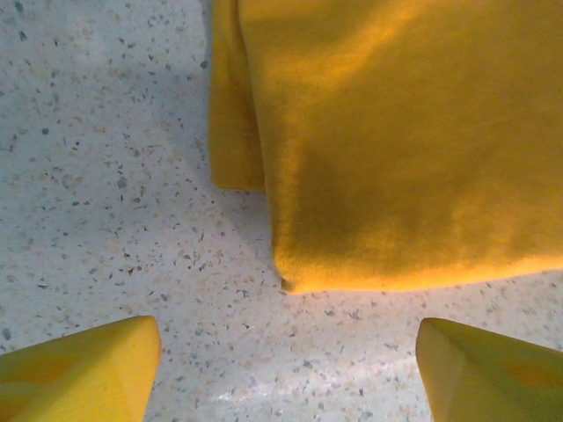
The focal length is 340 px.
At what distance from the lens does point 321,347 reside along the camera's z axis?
158 mm

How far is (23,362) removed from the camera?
6.7 centimetres

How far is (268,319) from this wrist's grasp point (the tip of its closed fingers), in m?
0.065

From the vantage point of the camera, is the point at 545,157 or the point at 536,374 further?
the point at 545,157

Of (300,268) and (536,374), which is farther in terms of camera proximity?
(300,268)

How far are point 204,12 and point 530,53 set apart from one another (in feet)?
0.461

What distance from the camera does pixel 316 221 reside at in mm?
131

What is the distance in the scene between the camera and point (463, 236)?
0.130 metres

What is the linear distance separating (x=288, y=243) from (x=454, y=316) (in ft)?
0.303

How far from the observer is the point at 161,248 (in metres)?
0.152

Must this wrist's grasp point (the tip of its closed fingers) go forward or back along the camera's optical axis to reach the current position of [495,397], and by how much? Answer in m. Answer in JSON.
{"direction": "back", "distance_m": 0.034}

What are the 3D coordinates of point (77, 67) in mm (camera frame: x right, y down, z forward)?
(-87, -61, 145)

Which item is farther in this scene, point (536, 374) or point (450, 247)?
point (450, 247)

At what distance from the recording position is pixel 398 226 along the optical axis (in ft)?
0.429

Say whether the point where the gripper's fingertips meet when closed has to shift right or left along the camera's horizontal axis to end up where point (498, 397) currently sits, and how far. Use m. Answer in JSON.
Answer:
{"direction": "right", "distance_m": 0.036}

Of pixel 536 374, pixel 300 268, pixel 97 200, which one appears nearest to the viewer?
pixel 536 374

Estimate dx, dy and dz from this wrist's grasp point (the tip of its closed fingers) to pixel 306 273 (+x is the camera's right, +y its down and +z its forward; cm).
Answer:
(0.8, -1.0, 3.6)

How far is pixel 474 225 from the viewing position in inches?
5.16

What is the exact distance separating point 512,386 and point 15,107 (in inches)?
7.53

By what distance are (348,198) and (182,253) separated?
76mm

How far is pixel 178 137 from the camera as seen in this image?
149 mm

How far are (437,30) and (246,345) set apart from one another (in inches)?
6.34

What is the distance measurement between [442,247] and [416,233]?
11 millimetres

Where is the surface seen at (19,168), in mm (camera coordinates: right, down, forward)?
(-113, -18, 147)

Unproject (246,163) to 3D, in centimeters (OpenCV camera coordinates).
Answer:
(-1.5, -2.0, 14.4)

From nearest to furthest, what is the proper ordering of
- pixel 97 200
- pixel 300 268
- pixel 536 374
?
pixel 536 374 < pixel 300 268 < pixel 97 200

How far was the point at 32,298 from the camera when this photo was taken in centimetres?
15.0
